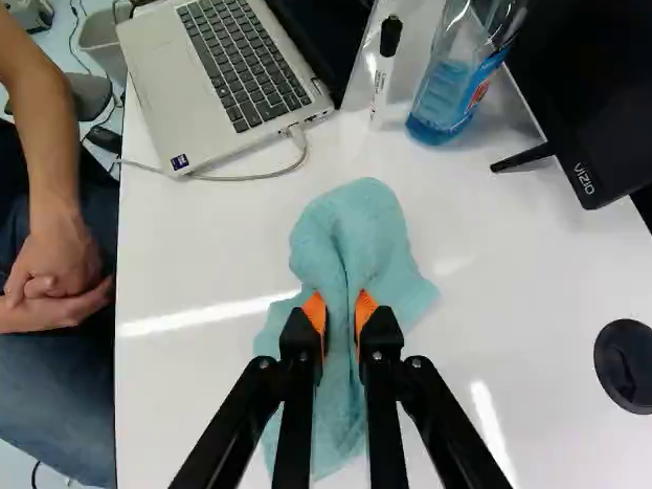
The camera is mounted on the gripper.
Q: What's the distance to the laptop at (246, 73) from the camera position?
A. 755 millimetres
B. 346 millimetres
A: B
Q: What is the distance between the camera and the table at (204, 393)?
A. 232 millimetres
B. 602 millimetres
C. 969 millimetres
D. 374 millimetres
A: A
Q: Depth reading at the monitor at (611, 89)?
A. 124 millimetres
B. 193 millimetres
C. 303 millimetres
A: B
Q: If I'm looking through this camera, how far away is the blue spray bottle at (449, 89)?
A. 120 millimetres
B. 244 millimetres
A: B
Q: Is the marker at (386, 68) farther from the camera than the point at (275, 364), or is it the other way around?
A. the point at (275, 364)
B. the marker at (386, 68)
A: B
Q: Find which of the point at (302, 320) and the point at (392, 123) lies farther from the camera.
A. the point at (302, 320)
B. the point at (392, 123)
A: B
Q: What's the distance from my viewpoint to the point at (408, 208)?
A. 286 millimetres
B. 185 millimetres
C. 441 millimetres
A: A
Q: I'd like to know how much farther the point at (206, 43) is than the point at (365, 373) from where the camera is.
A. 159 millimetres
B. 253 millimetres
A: B
